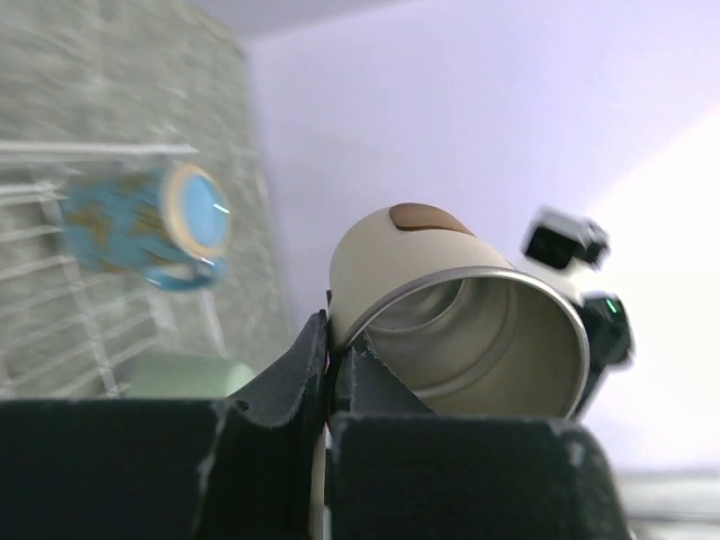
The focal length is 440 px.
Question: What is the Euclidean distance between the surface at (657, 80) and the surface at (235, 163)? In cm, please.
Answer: 72 centimeters.

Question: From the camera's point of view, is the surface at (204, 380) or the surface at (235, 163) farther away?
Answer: The surface at (235, 163).

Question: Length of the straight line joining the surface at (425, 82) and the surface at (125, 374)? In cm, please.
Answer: 68 centimeters.

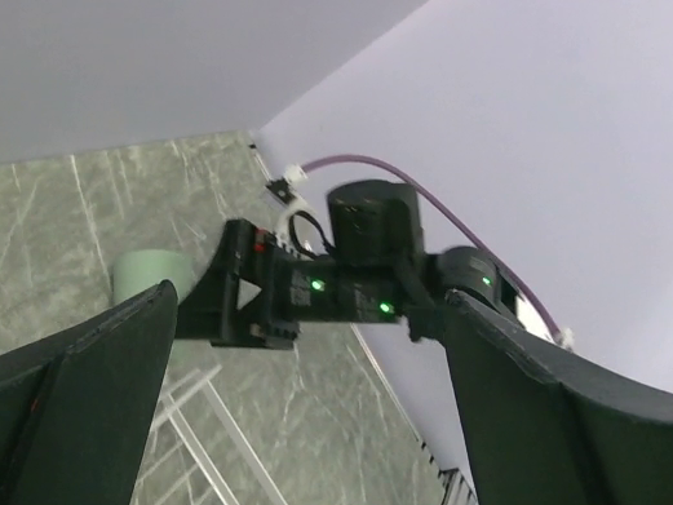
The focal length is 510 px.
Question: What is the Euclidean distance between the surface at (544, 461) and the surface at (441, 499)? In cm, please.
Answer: 87 centimeters.

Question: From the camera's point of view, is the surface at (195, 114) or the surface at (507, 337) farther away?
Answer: The surface at (195, 114).

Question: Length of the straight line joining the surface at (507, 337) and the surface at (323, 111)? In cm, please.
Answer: 77 centimeters.

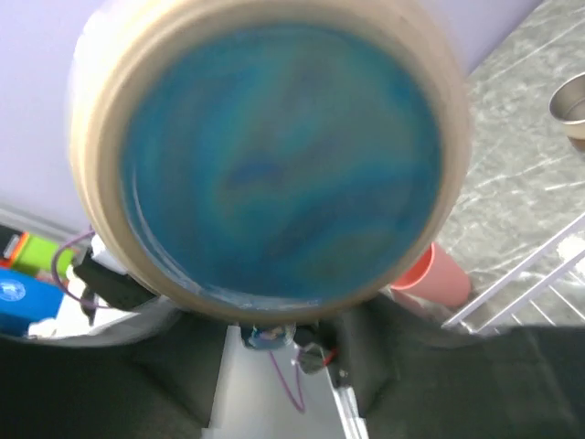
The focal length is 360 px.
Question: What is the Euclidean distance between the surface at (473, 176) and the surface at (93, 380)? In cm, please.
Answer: 65 centimeters.

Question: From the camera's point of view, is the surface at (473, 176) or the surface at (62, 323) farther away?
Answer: The surface at (62, 323).

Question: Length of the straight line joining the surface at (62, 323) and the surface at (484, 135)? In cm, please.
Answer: 275 centimeters.

